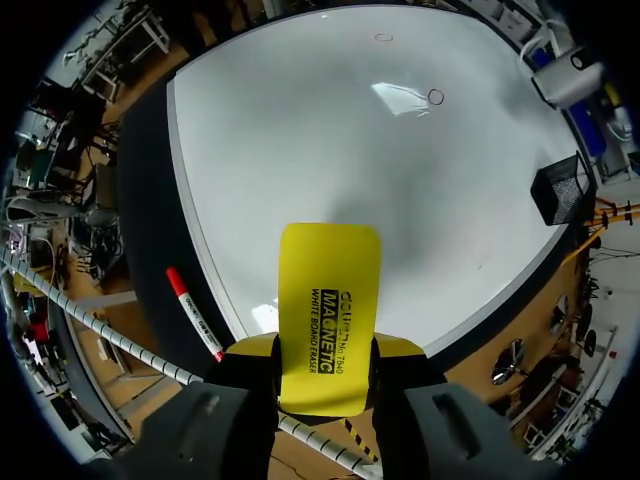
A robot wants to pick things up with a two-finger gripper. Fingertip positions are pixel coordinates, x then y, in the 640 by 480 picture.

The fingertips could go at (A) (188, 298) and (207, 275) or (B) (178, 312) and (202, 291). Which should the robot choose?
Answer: B

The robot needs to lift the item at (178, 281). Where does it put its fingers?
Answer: [[187, 318], [204, 305]]

